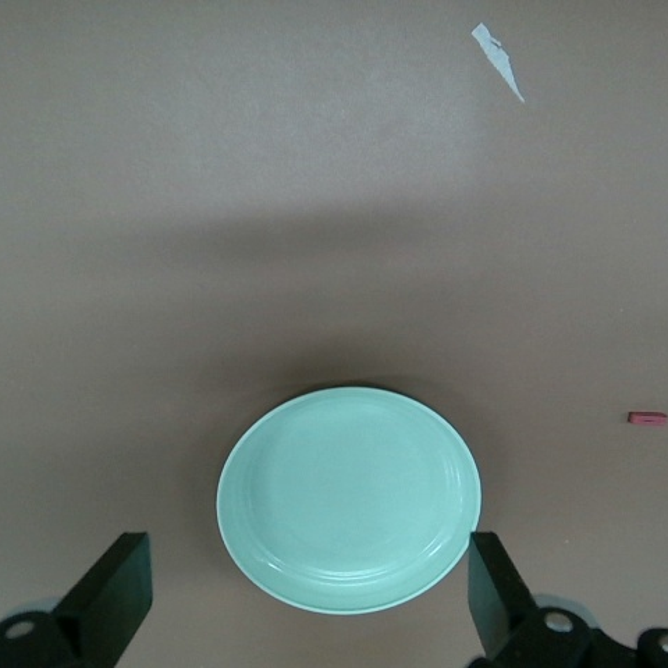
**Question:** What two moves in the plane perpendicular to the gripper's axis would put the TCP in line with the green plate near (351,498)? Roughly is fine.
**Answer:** 1 in to the right, 3 in down

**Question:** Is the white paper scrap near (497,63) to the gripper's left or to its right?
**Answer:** right

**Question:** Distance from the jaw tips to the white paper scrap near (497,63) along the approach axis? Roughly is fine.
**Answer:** 8 in

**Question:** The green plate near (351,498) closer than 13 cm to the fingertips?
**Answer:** no

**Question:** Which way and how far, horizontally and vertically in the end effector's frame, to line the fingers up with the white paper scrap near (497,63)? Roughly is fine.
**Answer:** 4 in to the right, 9 in up

